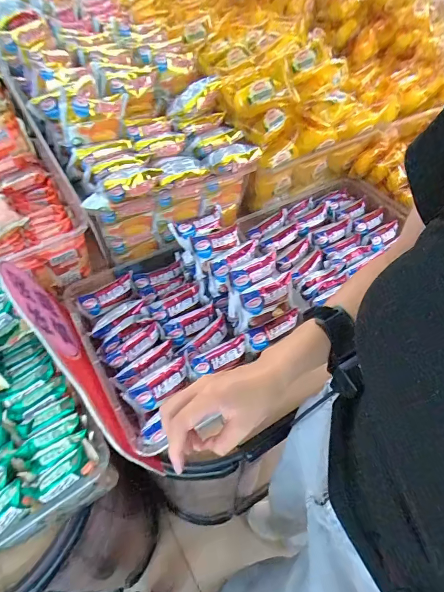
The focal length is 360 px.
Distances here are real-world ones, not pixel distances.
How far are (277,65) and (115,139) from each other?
310 millimetres

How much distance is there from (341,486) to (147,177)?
1.453 ft

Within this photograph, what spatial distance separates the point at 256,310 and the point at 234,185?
24.8 cm

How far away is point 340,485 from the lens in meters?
0.36

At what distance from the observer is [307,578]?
0.49 m

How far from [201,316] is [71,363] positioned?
0.648 feet

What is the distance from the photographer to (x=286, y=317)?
552 millimetres

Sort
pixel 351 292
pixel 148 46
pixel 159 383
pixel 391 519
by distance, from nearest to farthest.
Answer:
pixel 391 519 < pixel 351 292 < pixel 159 383 < pixel 148 46

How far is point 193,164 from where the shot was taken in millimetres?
569

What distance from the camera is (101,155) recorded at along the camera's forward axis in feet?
1.71

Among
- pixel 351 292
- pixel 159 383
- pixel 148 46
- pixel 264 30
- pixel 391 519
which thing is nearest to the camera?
pixel 391 519

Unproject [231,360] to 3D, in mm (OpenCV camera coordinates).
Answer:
(14, 92, 509)

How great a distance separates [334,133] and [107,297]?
1.652 ft

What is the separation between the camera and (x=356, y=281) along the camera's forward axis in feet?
1.35

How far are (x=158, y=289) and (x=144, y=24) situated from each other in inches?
20.49

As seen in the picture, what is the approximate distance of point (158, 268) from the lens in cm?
63.3

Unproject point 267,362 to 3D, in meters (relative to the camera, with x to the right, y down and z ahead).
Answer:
(0.046, 0.066, 0.357)

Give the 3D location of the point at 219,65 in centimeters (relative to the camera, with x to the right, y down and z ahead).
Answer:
(-0.4, -40.1, 62.6)

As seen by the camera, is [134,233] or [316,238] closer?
[134,233]

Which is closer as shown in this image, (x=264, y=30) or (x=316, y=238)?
(x=316, y=238)

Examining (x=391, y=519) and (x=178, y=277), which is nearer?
(x=391, y=519)

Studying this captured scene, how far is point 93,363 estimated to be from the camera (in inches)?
19.40

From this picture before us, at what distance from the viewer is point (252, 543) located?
1080 mm
